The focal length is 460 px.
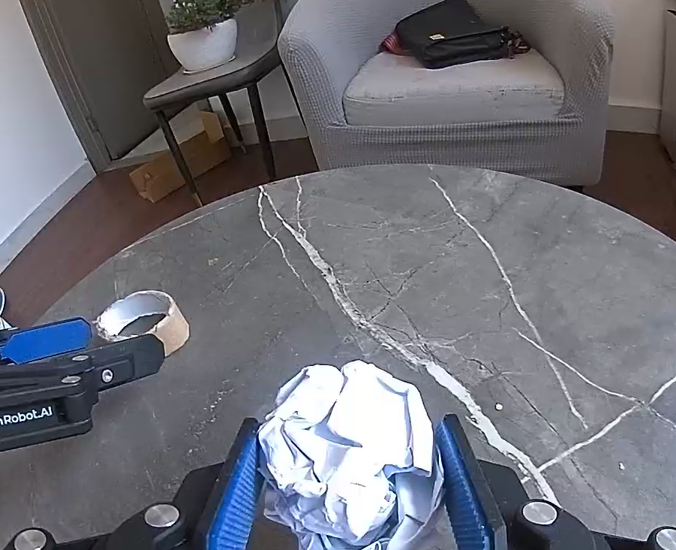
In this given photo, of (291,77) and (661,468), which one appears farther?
(291,77)

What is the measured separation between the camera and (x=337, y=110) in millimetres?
973

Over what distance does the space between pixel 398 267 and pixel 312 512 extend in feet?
0.543

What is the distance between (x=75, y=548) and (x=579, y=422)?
168mm

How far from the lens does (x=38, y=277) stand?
151.7 cm

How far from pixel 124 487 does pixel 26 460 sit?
0.081 m

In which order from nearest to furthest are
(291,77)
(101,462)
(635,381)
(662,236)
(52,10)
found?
(635,381) < (101,462) < (662,236) < (291,77) < (52,10)

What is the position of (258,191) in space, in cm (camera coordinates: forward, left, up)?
(35.0, 6.1, 6.4)

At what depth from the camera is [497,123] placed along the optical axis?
87.9 cm

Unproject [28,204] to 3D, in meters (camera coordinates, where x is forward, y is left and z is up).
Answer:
(1.837, 1.488, 0.362)

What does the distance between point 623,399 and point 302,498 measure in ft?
0.446

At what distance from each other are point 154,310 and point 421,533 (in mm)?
208

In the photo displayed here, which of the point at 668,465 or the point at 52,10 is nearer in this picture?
the point at 668,465

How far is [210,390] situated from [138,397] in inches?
1.69

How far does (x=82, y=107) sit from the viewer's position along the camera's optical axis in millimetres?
2015

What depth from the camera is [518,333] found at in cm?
19.3

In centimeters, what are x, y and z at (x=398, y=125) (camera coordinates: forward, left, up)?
(94.6, -12.6, 32.0)

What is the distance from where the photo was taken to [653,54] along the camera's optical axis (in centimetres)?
111.9

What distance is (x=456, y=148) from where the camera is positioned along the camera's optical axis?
94.7cm

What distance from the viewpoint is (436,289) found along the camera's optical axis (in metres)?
0.226

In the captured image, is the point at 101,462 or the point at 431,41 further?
the point at 431,41

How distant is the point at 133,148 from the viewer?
2374 mm

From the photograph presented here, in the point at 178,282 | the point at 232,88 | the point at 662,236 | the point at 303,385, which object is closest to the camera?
the point at 303,385
